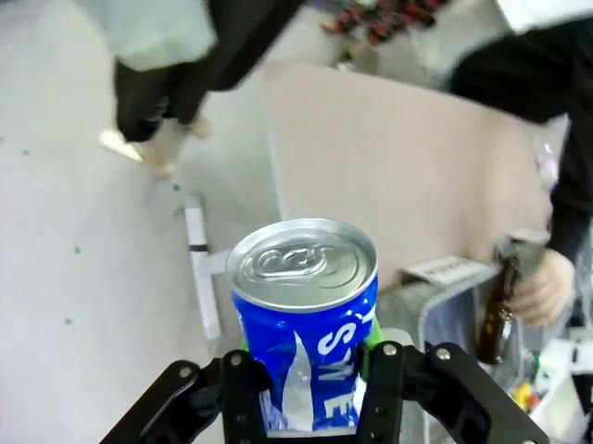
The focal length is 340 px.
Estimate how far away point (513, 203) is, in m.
0.646
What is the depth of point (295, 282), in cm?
10.6
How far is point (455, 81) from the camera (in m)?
0.861
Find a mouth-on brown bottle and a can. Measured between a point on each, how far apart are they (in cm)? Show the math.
Mouth-on brown bottle: at (495, 333), depth ≈ 45.3 cm
Can: at (301, 275), depth ≈ 10.9 cm
Difference in the image plane ≈ 35.0 cm
Depth difference = 45.3 - 10.9 = 34.4 cm
Straight-line distance = √(difference in the image plane² + depth difference²) = √(35.0² + 34.4²) = 49.1 cm
